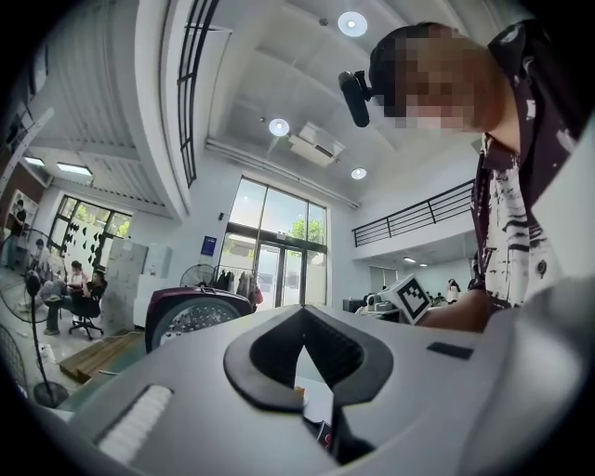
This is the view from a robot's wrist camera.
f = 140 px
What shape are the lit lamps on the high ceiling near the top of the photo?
They are round.
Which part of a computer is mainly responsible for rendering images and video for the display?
The graphics processor (GPU)
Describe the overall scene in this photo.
A fisheye view from a gripper shows a bright, high-ceilinged indoor space with tall windows, white walls and upper levels with dark railings. A person in a dark patterned shirt leans in on the right with a device mounted on their head, and their face is pixelated. Other people can be seen in the background, along with fans and an office chair on the left.
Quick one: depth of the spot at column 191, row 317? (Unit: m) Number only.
0.24
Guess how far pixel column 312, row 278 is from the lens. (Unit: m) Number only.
4.55
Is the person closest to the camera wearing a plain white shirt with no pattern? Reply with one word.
No
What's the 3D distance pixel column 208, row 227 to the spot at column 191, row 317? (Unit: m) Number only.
3.54
